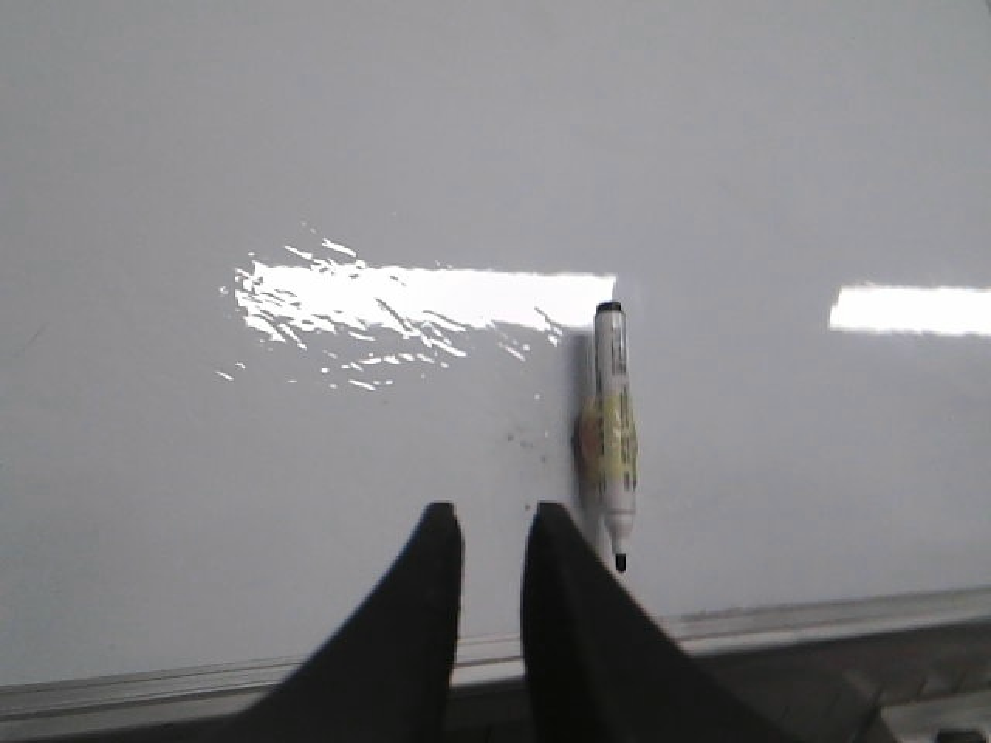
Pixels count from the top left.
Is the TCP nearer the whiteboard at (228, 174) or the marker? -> The marker.
